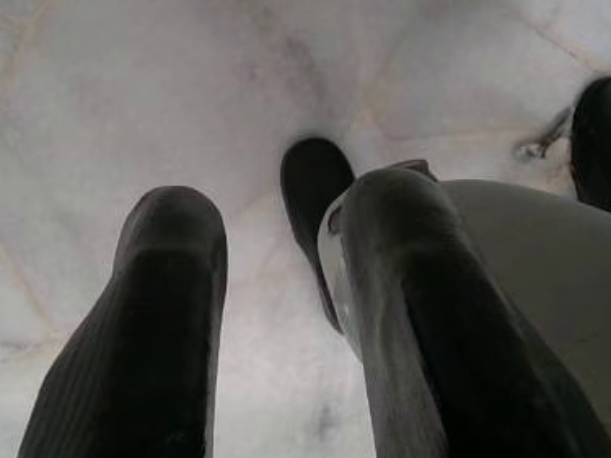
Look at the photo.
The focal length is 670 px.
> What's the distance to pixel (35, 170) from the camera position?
603 millimetres
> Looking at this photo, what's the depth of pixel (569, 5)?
619 millimetres
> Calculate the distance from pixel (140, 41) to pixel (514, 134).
355 millimetres
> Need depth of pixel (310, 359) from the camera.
657 millimetres
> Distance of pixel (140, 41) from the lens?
587 millimetres
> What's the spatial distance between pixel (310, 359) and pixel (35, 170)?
319 millimetres
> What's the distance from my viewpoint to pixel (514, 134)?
633 millimetres
